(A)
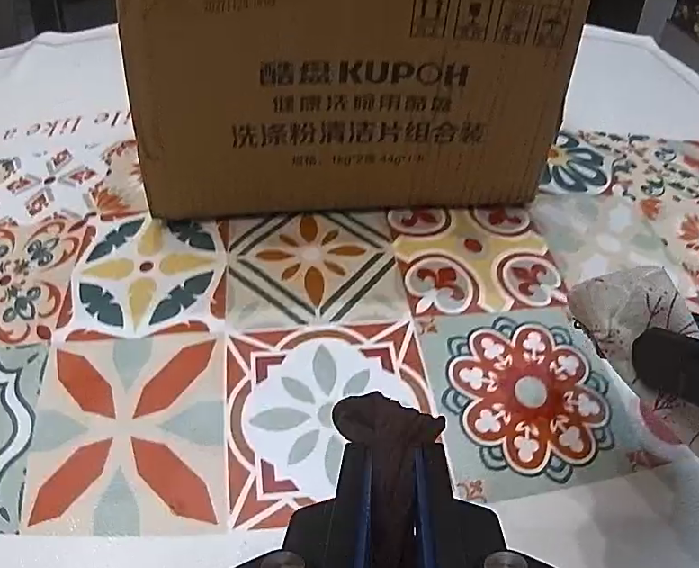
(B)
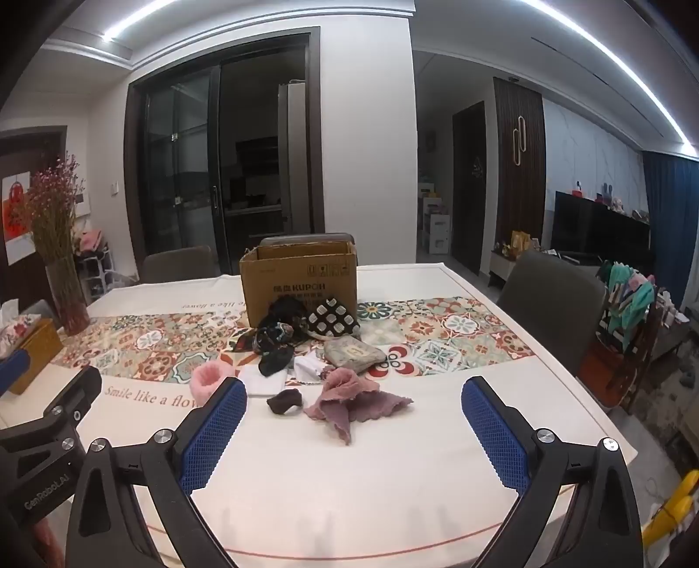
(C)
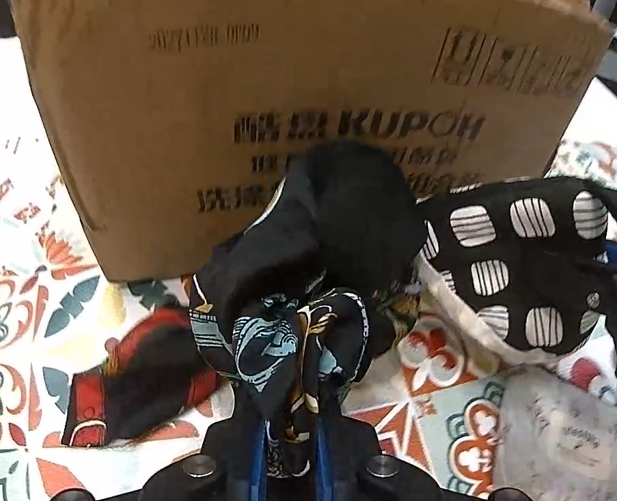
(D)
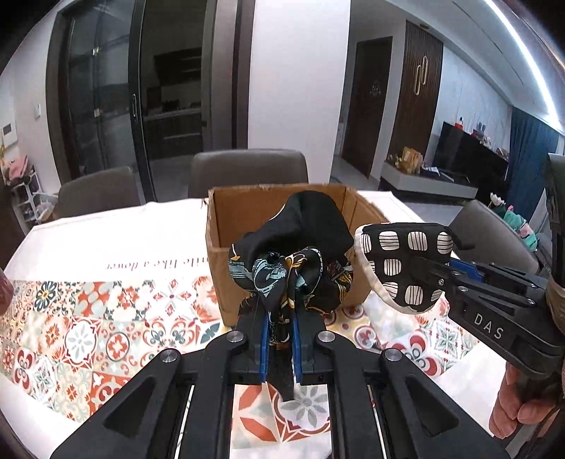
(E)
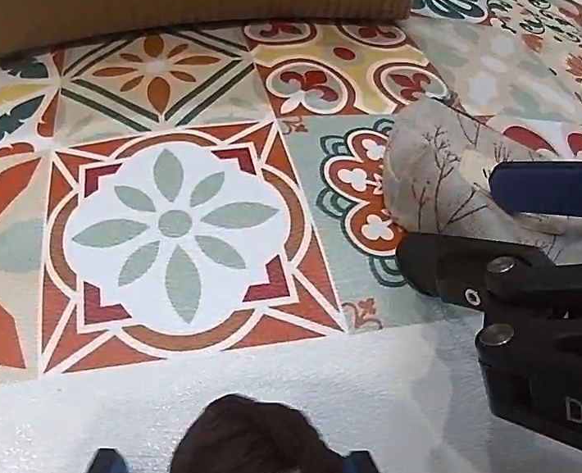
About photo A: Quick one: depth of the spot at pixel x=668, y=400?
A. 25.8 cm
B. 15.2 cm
B
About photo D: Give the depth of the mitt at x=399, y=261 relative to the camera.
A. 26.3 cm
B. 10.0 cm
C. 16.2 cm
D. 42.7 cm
C
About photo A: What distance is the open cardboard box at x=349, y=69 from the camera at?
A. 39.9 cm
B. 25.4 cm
B
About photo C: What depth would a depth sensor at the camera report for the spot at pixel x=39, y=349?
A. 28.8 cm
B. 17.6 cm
B
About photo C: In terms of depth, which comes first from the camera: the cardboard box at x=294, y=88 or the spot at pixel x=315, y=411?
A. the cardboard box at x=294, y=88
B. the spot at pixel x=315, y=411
B
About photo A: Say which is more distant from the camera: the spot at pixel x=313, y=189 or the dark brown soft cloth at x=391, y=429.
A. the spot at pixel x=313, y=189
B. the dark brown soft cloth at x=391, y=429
A
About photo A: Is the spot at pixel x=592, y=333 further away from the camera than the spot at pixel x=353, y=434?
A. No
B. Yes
B
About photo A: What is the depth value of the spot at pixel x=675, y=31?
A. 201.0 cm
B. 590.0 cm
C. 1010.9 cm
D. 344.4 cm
A
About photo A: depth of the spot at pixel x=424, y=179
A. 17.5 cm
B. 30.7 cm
B
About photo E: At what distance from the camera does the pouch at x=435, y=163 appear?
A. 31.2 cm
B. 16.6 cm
B
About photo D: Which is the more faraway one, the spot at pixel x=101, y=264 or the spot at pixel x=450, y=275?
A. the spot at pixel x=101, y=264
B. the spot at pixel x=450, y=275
A
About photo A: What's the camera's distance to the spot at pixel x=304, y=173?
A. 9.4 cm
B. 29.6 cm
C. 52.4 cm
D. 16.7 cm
B
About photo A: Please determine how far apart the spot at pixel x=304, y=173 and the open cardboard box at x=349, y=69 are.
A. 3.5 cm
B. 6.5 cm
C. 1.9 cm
B
